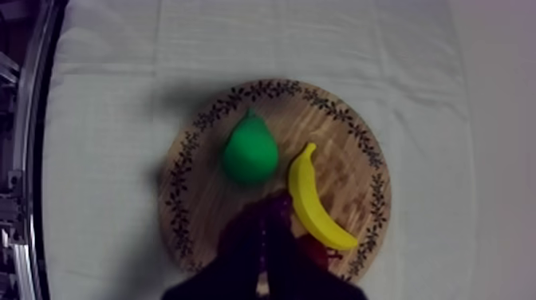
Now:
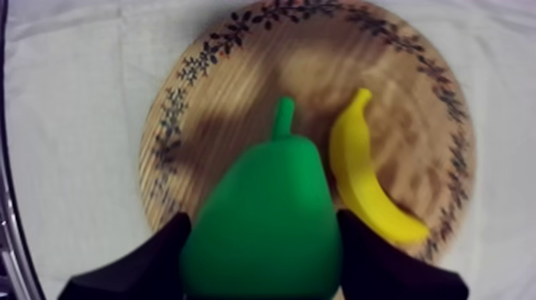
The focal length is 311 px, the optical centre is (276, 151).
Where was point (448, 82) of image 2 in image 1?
[369, 140]
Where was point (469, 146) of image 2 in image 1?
[384, 183]
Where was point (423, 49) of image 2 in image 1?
[351, 118]
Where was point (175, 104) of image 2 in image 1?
[190, 143]
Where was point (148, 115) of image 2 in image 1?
[171, 147]
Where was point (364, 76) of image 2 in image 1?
[312, 135]
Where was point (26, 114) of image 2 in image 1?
[66, 133]
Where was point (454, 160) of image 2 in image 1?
[373, 193]
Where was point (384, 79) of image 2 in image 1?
[325, 137]
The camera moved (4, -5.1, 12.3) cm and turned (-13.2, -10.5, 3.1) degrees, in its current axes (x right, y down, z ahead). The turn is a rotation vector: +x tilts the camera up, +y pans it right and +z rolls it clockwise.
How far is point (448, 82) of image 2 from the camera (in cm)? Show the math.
In image 1: (369, 140)
Lens distortion: too large to triangulate
Depth ≈ 24.6 cm
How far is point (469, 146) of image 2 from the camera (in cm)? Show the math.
In image 1: (384, 183)
Lens distortion: too large to triangulate
Depth ≈ 25.4 cm
